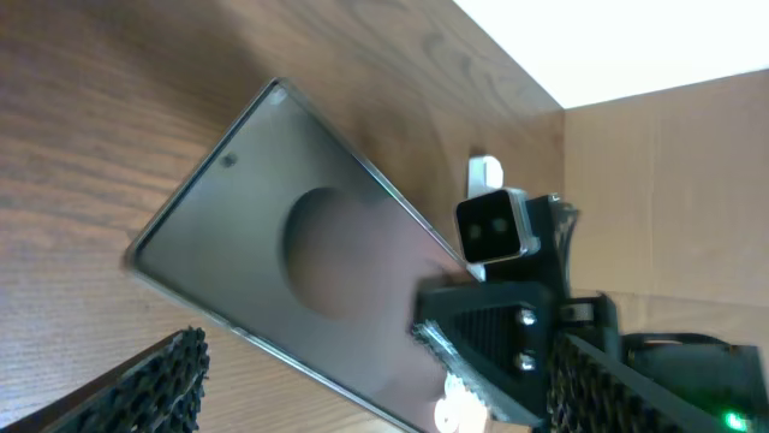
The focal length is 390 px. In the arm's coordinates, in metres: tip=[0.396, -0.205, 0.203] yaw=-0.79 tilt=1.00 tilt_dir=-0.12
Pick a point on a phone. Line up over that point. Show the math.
Phone: pixel (286, 242)
Where the gripper would land: (290, 333)
Gap right in the image: about -0.001 m
Gap up in the image: about 0.028 m
Image right, in the arm's axes = (cos(yaw), sin(yaw)) = (cos(-0.79), sin(-0.79)) = (0.704, -0.710)
Image up, in the arm's axes = (-sin(yaw), cos(yaw)) = (0.710, 0.704)
Move = gap right * image right + gap up * image up = -0.001 * (0.704, -0.710) + 0.028 * (0.710, 0.704) = (0.019, 0.020) m
Target = tip + move = (0.396, -0.205) + (0.019, 0.020) = (0.415, -0.185) m
Distance to move = sqrt(0.019^2 + 0.020^2) = 0.028 m
Already lined up (within 0.02 m)? 0.028 >= 0.02, so no
